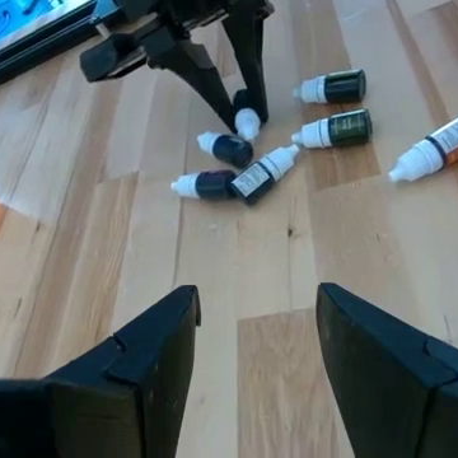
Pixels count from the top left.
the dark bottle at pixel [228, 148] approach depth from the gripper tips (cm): 18.8
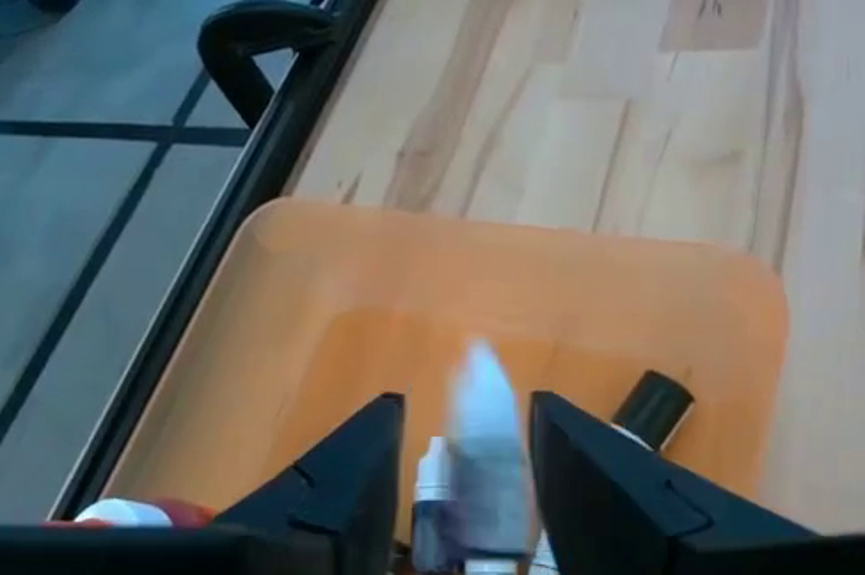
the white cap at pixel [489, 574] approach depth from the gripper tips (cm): 4.8
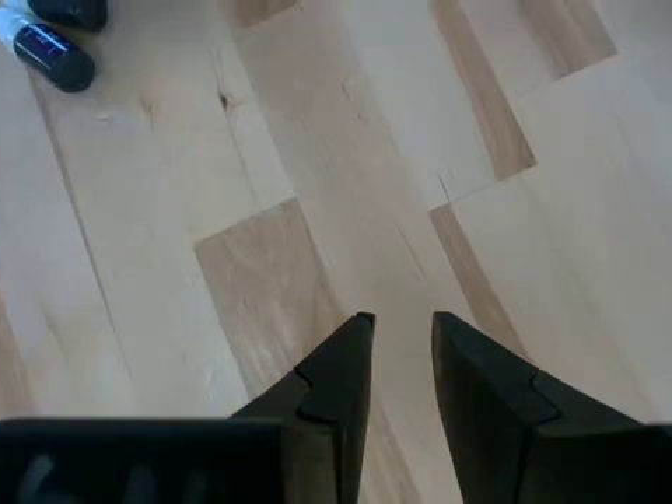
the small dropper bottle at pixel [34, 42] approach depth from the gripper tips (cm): 9.9
